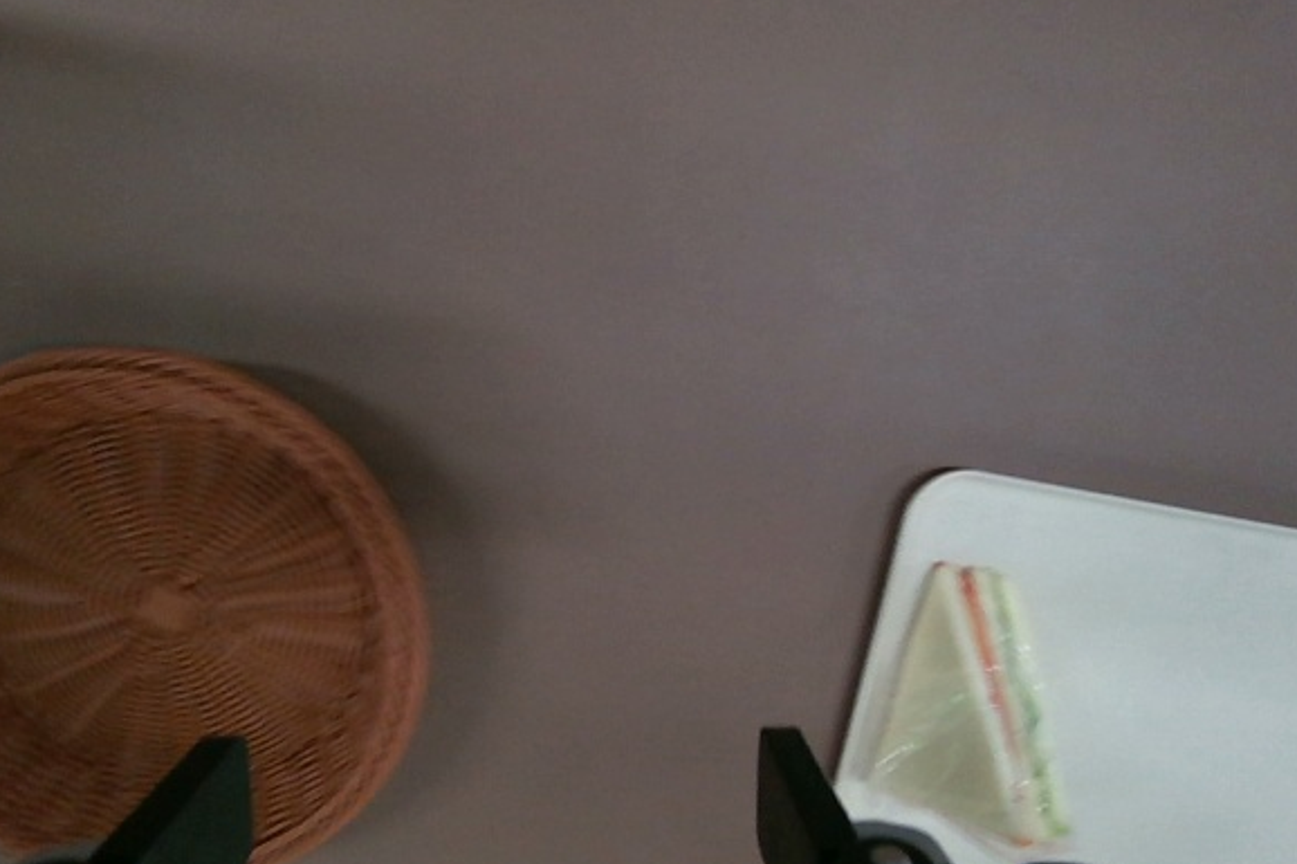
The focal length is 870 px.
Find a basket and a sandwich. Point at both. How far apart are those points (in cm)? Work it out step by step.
Basket: at (133, 591), depth ≈ 47.7 cm
Sandwich: at (983, 708), depth ≈ 45.8 cm
Gap across the image ≈ 46.4 cm
Depth gap = 47.7 - 45.8 = 1.9 cm
Distance = √(gap across the image² + depth gap²) = √(46.4² + 1.9²) = 46.4 cm
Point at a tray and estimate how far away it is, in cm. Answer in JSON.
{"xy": [1188, 678], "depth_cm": 52.5}
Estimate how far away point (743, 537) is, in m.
0.499
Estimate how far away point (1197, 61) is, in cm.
46.2
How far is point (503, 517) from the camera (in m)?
0.490
